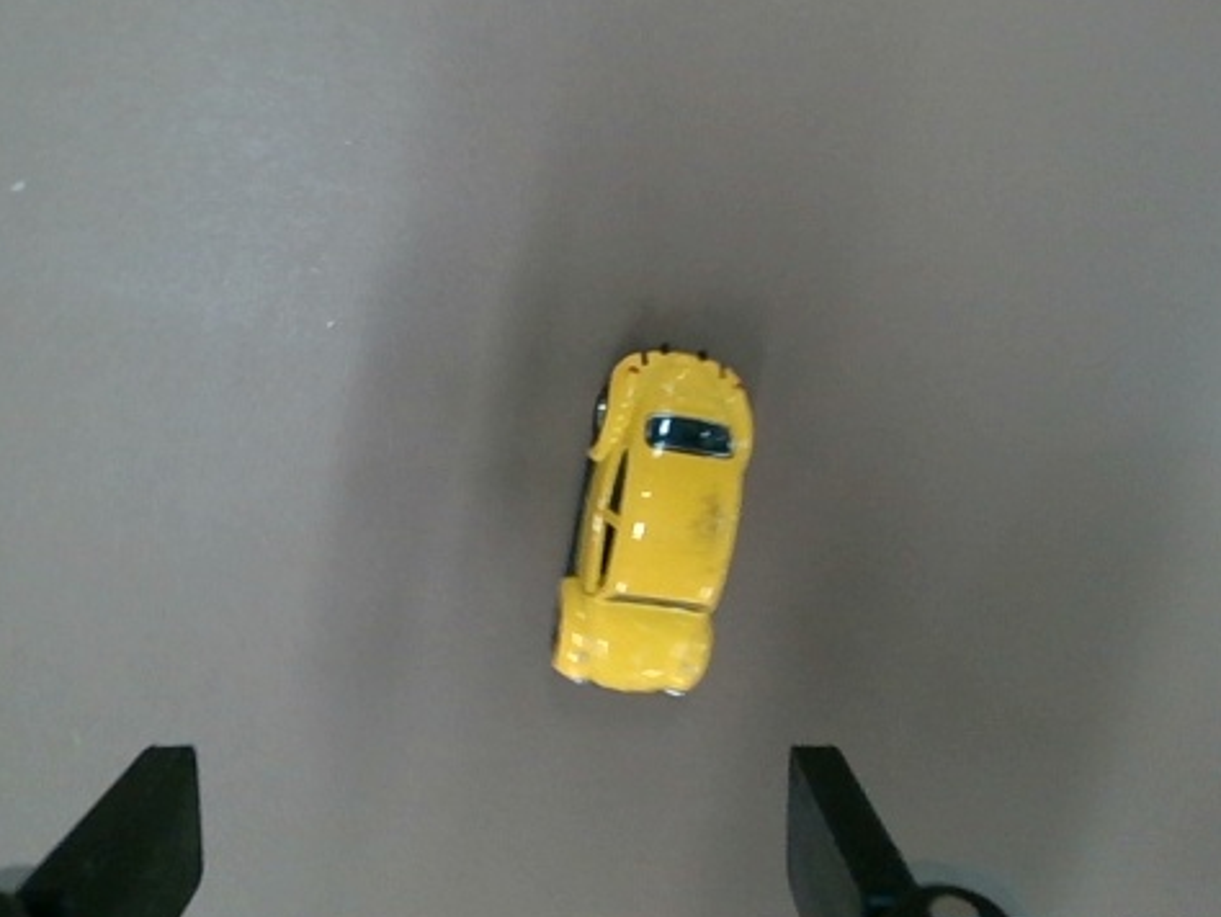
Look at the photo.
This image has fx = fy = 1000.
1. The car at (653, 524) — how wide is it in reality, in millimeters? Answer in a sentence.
The span of the car at (653, 524) from edge to edge is 45 mm.
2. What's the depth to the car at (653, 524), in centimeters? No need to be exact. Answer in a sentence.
Measured from the camera, the car at (653, 524) is 28 cm away.
